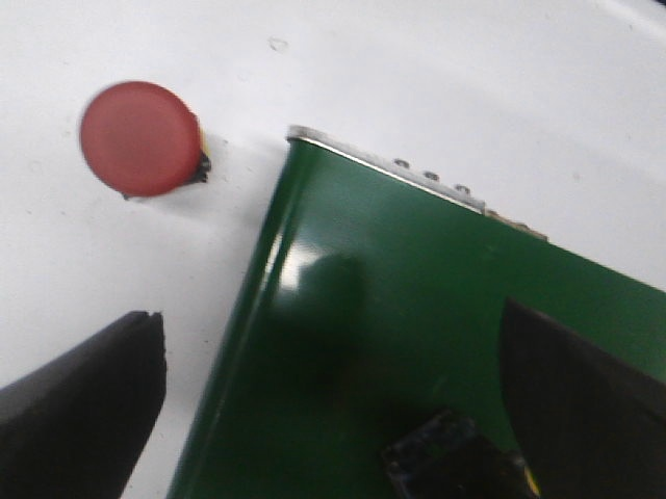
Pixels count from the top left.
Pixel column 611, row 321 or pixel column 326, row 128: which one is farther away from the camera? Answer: Pixel column 326, row 128
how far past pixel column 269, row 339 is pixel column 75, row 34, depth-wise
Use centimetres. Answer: Roughly 4.9 cm
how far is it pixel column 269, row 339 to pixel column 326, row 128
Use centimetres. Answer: Roughly 12.2 cm
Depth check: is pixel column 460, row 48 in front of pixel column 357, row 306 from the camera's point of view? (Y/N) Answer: N
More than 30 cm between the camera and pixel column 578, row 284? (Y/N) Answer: N
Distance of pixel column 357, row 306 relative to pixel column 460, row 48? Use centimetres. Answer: Roughly 16.6 cm
